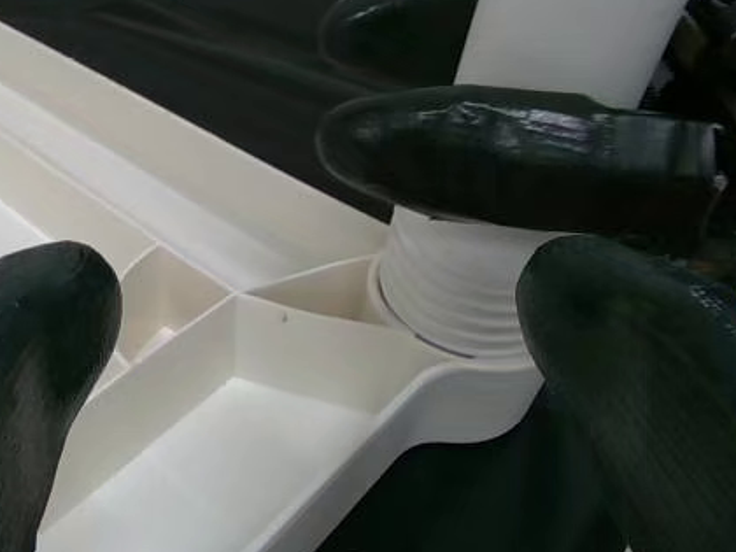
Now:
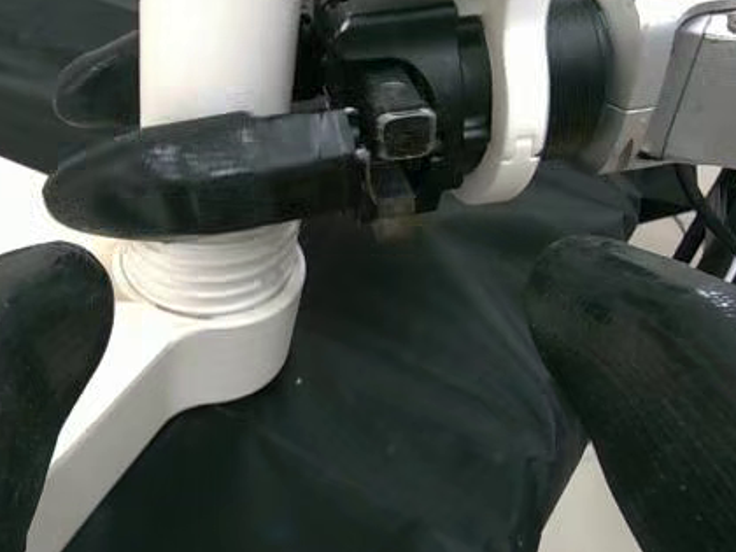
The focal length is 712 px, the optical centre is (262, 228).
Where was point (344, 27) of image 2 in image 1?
moved
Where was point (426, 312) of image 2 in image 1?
hidden
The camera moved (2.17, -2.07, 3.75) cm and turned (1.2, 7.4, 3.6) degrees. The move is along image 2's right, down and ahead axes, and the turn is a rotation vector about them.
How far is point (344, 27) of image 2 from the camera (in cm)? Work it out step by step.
In image 1: it moved, so can't triangulate
Estimated depth ≈ 14.9 cm
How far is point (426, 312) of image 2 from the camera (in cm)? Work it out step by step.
In image 1: hidden, so can't triangulate
Estimated depth ≈ 23.8 cm
